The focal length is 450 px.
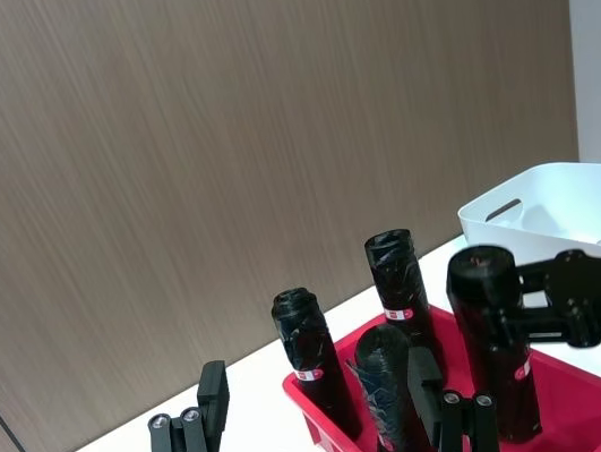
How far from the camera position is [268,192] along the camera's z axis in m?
0.58

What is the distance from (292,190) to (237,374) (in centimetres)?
25.1

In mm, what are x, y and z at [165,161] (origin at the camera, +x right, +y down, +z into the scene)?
(-156, -75, 516)

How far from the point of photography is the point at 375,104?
24.71 inches

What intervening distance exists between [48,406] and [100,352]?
0.08m

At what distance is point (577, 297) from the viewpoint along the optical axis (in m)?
0.26

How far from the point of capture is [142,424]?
0.54 m

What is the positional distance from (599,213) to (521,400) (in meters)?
0.36

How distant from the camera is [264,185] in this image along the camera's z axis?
576 millimetres

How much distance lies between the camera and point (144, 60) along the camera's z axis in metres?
0.49

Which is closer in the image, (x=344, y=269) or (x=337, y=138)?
(x=337, y=138)

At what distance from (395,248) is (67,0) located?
16.15 inches

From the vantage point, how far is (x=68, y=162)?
0.47 meters

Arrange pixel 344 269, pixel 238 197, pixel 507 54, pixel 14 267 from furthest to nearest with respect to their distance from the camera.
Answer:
pixel 507 54
pixel 344 269
pixel 238 197
pixel 14 267

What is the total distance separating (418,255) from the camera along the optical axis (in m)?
0.72

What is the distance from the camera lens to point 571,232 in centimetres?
62.1

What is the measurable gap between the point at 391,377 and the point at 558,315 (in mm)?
106

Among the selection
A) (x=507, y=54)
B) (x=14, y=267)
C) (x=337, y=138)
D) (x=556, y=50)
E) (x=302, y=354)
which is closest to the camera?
(x=302, y=354)

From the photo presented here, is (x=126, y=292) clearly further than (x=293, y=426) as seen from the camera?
Yes

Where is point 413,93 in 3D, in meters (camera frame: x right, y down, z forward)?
(0.166, -0.195, 0.652)

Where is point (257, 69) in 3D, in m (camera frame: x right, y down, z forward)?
(-0.053, -0.192, 0.544)

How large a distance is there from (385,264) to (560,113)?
1.992 feet

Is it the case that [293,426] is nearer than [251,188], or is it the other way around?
[293,426]
